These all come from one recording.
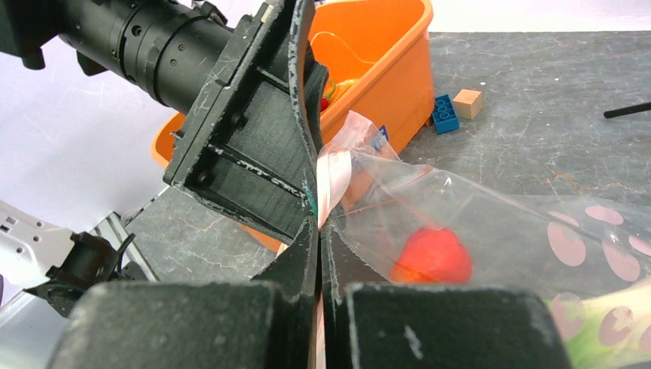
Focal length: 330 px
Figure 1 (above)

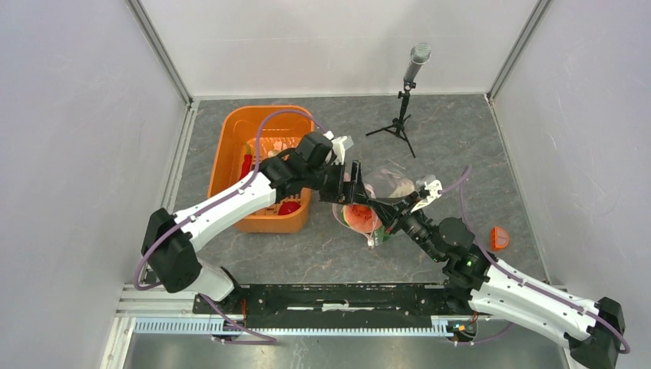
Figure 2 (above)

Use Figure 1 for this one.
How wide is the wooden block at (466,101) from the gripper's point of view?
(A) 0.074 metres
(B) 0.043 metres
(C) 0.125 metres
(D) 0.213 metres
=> (B)
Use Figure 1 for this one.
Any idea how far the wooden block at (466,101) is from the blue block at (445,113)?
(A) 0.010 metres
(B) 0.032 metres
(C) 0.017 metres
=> (B)
